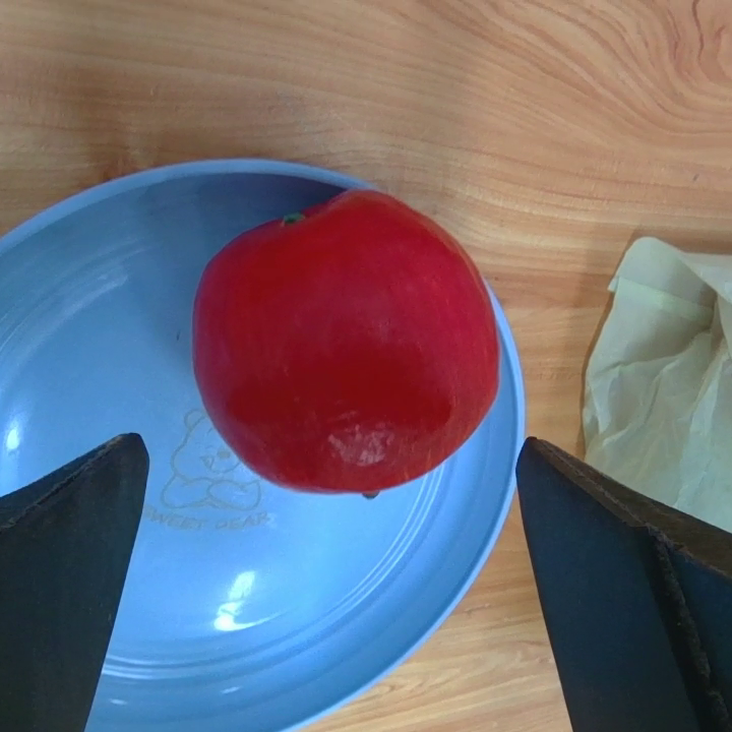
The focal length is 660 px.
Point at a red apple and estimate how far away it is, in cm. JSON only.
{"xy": [344, 339], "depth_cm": 13.9}
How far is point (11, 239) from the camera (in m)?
0.14
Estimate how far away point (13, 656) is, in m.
0.09
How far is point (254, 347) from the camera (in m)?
0.14
